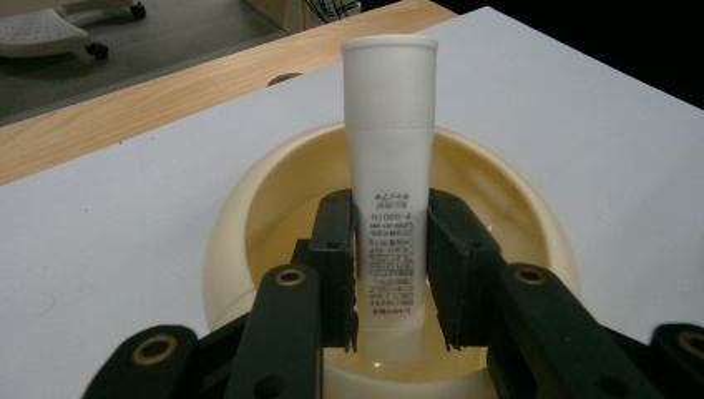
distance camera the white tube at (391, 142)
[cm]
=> 8.3 cm
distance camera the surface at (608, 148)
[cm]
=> 26.8 cm
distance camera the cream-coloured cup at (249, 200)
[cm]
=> 9.7 cm
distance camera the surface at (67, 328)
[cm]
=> 16.8 cm
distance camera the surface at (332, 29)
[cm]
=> 40.6 cm
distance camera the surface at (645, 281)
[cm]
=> 19.8 cm
